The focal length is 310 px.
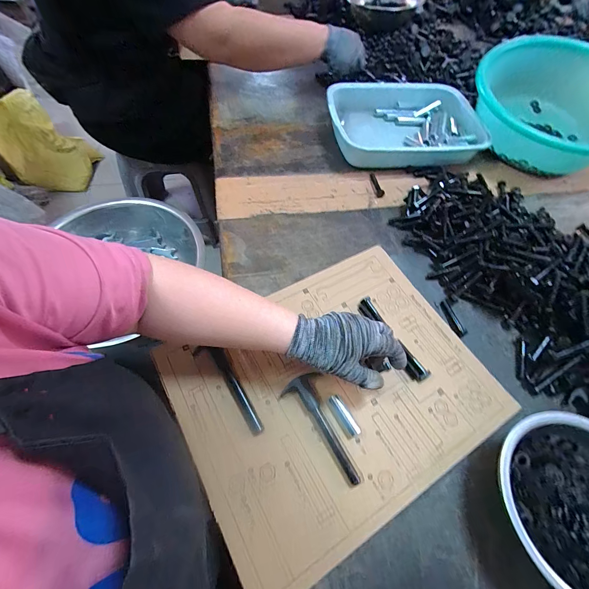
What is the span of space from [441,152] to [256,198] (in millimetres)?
378

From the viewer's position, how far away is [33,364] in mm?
182

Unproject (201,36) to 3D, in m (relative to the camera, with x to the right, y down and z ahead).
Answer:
(-0.205, -0.565, 0.681)

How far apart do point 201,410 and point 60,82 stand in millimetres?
1061

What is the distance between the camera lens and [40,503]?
0.16 meters

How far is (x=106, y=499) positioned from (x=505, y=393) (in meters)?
0.45

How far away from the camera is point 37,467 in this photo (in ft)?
0.54

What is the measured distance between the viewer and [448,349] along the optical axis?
438 millimetres

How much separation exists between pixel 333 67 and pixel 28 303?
2.772 feet

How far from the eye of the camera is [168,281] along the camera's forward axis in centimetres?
30.4

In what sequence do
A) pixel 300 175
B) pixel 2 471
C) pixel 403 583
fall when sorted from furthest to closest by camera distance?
pixel 300 175
pixel 403 583
pixel 2 471

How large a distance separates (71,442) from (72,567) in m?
0.07

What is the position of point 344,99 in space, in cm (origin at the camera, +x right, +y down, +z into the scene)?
(11.5, -44.9, 71.4)

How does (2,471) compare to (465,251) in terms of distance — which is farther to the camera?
(465,251)

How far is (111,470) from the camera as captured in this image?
182mm

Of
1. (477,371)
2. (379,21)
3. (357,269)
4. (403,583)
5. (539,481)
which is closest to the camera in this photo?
(403,583)

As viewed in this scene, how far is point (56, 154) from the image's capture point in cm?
182.8

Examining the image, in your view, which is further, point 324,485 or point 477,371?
point 477,371

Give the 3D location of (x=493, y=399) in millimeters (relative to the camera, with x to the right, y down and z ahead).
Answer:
(259, 137, 403)

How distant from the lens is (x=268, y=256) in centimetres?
51.2

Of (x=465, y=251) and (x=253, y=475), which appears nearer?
(x=253, y=475)

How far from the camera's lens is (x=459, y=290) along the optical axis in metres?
0.49

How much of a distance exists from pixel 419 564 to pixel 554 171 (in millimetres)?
749
